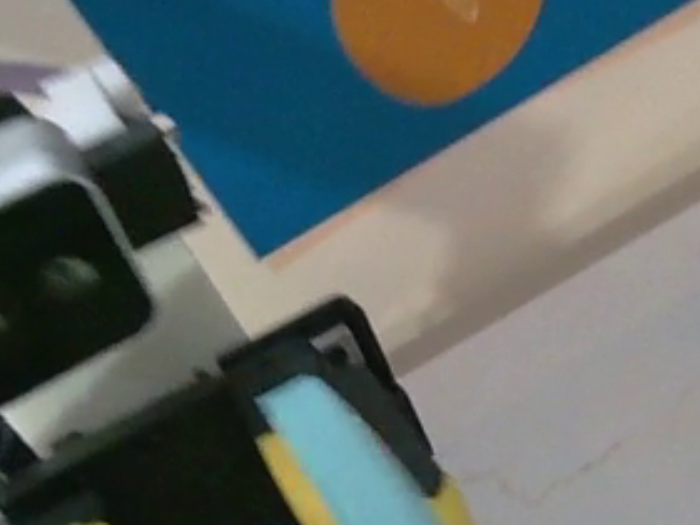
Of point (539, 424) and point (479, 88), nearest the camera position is point (539, 424).
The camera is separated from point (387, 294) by 82.3cm.
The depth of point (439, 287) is 82.9cm.
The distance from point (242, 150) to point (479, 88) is 18.8cm.
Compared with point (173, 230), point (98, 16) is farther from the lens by 49.7cm.
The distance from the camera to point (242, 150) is 75.0cm.
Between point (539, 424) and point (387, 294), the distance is 20.8cm.
